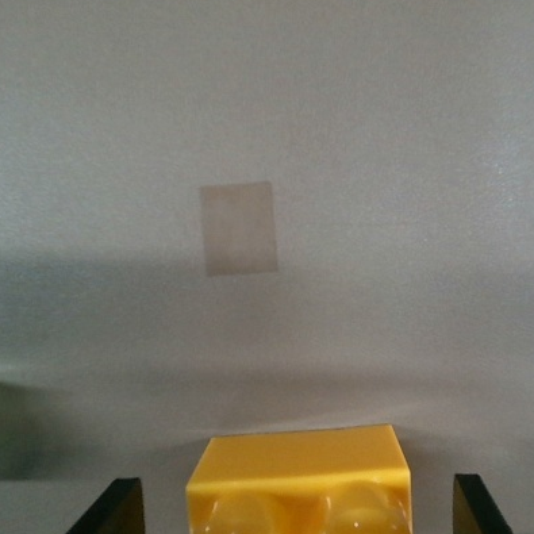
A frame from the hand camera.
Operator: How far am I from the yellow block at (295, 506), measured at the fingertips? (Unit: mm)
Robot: 21
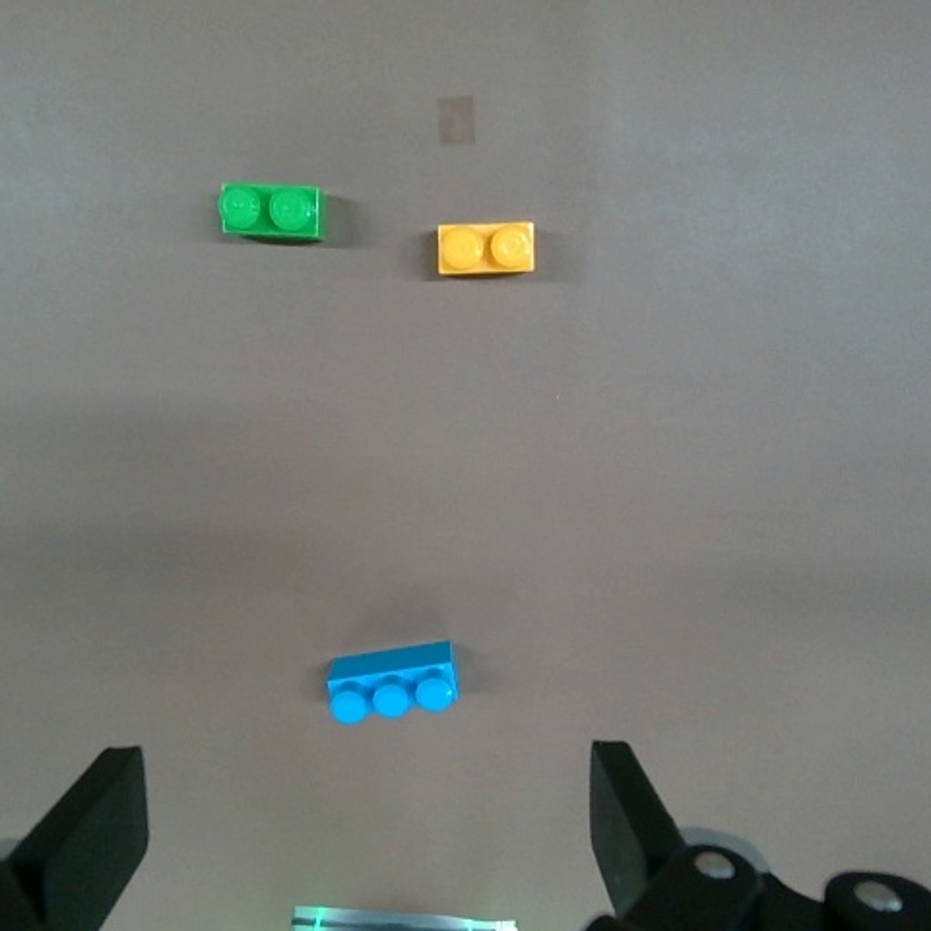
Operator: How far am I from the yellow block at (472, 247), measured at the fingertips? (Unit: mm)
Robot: 375
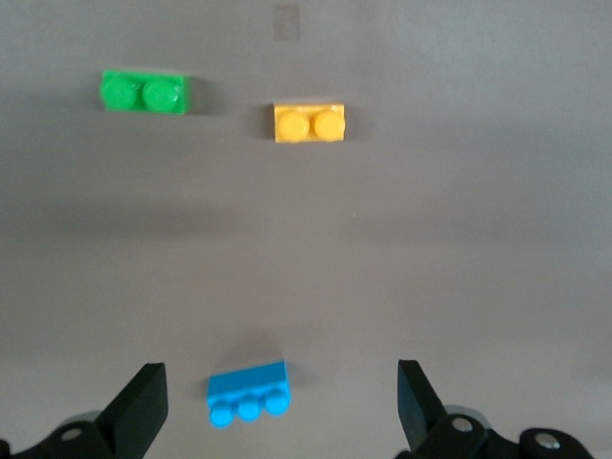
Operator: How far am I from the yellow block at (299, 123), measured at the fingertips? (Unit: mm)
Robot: 225
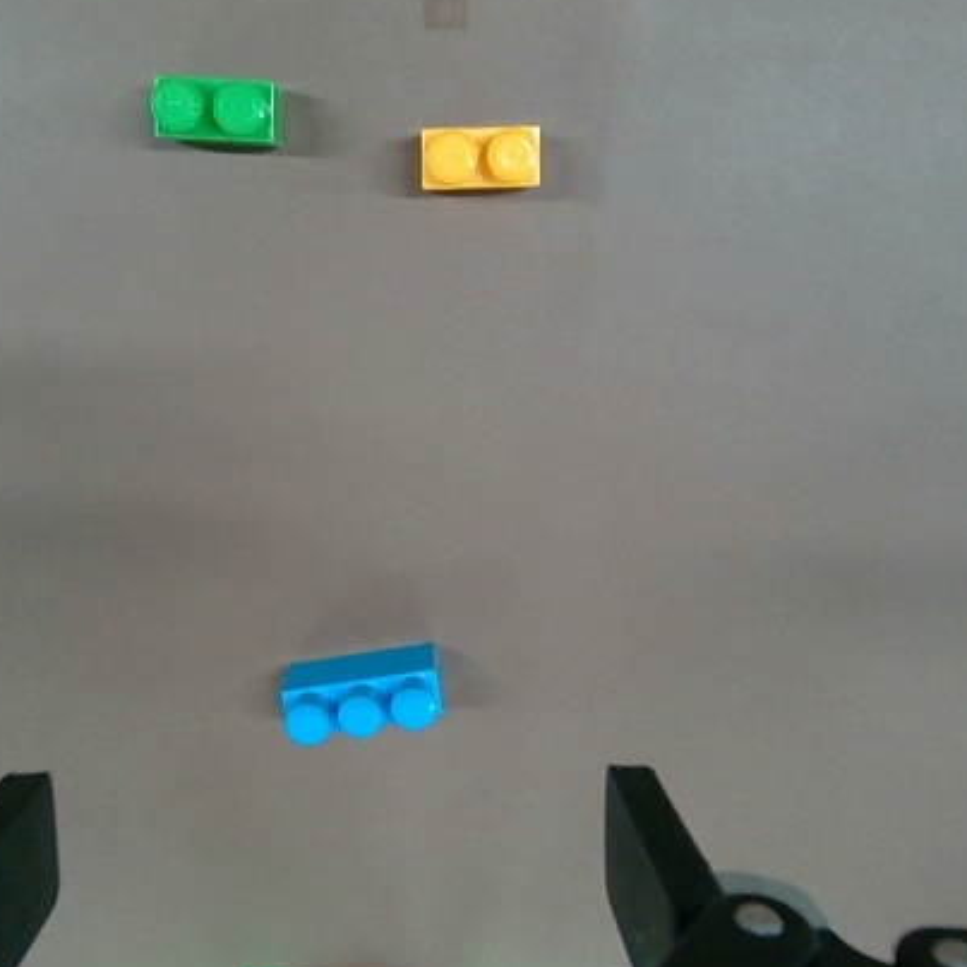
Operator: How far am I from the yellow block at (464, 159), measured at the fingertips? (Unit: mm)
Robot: 374
